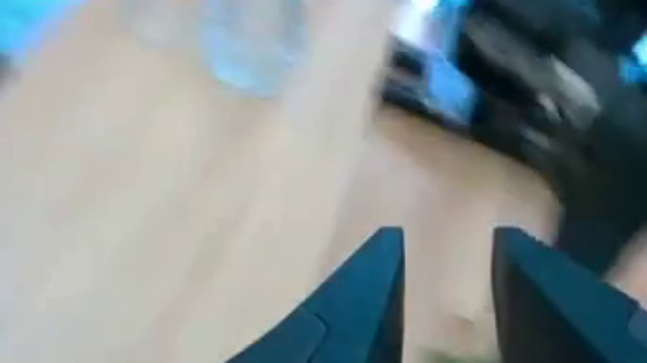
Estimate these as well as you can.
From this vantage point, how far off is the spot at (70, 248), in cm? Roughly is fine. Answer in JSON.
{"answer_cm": 31}
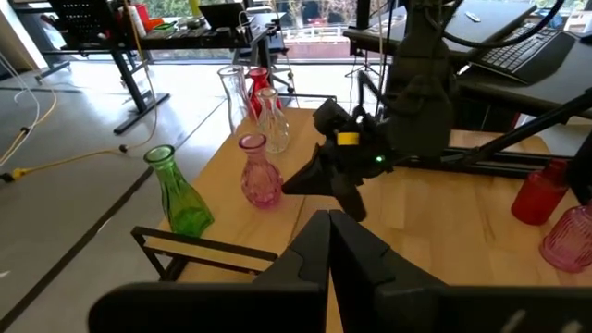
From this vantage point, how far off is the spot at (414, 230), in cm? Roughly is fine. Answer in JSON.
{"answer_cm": 57}
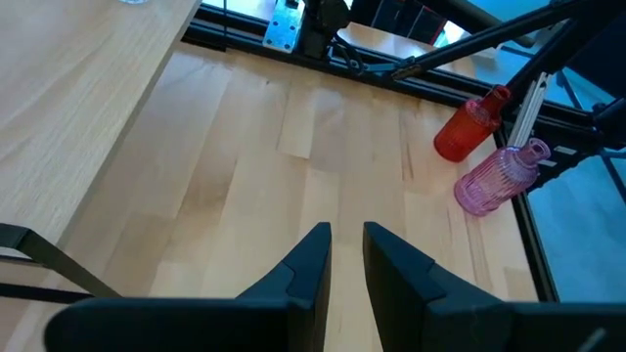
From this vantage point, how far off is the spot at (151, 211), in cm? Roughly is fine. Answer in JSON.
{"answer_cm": 35}
